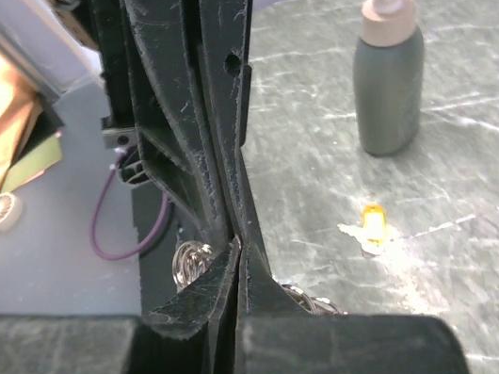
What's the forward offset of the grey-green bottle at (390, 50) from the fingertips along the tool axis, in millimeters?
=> approximately 228 mm
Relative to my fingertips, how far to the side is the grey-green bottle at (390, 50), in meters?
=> 0.123 m right
